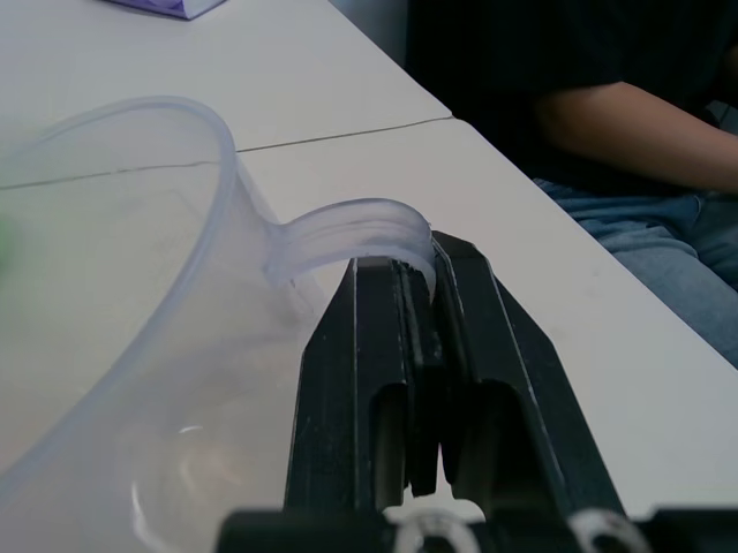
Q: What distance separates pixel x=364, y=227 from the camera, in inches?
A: Roughly 3.2 in
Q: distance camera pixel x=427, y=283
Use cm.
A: Roughly 7.3 cm
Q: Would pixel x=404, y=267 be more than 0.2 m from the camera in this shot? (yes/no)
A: No
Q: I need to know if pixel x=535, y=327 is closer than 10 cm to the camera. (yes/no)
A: Yes
